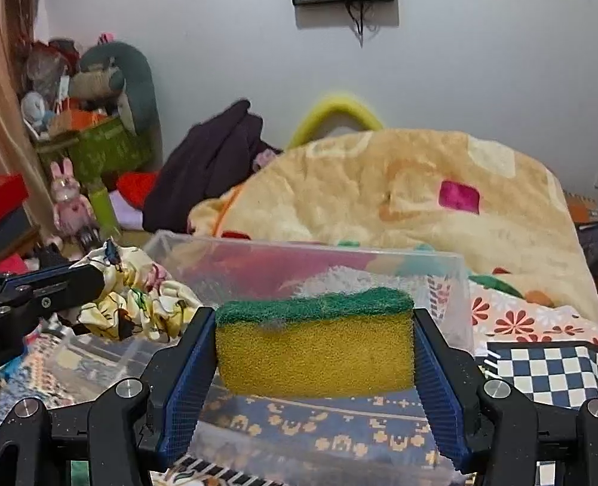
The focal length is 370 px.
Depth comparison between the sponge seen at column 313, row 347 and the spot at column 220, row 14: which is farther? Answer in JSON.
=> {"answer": "spot at column 220, row 14"}
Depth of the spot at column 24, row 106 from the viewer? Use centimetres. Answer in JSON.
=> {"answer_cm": 143.2}
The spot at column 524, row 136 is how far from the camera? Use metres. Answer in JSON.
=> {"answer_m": 1.319}
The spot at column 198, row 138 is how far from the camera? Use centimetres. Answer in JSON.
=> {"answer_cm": 95.5}
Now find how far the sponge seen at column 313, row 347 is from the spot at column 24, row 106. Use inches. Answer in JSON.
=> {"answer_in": 82.0}
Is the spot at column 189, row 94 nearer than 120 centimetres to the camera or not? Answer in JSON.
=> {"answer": false}
